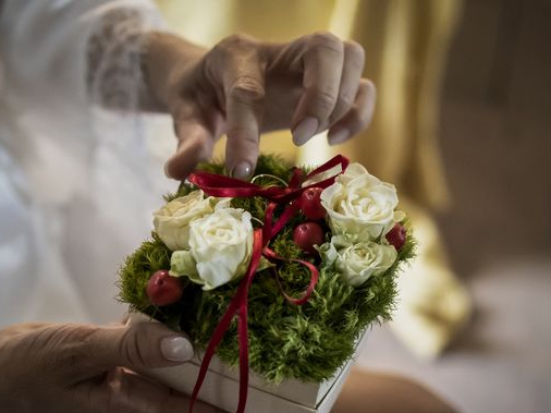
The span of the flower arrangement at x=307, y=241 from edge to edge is 140 mm.
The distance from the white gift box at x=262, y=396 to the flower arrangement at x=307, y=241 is 78 mm.
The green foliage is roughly 128 mm across.
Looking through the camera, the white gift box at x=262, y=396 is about 452 mm away.
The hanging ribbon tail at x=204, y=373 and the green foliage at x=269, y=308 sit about 43 mm from each other.
